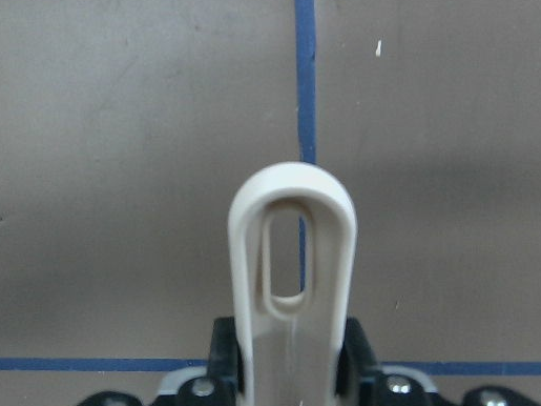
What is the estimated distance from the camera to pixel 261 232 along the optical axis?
12.9 cm

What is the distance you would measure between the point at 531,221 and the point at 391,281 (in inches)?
3.35

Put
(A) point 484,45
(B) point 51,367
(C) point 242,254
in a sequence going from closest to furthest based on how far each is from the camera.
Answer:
1. (C) point 242,254
2. (A) point 484,45
3. (B) point 51,367

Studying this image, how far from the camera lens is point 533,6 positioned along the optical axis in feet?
0.846

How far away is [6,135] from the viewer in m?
0.288

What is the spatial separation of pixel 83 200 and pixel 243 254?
7.92 inches

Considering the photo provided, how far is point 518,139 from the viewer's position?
274 millimetres

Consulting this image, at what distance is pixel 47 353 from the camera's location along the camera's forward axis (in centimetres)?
32.3

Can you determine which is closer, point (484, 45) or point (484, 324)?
point (484, 45)

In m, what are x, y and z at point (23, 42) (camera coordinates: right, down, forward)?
(-0.139, -0.090, 0.274)

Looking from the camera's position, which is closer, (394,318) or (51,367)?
(394,318)

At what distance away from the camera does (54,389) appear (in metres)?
0.330

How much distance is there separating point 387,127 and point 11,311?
26.5cm

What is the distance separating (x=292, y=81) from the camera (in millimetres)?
273

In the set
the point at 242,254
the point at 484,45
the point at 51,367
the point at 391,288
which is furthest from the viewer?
the point at 51,367

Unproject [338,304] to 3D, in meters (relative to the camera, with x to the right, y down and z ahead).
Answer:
(0.019, 0.028, 0.135)

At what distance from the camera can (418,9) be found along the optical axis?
0.261m

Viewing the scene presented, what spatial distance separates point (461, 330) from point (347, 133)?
14.1 cm

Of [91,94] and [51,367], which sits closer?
[91,94]

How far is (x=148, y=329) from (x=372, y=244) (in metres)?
0.153

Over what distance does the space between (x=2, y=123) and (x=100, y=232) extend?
8.6 centimetres

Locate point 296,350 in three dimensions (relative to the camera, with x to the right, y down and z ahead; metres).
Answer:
(0.008, 0.047, 0.154)

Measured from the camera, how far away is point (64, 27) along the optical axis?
0.271 meters
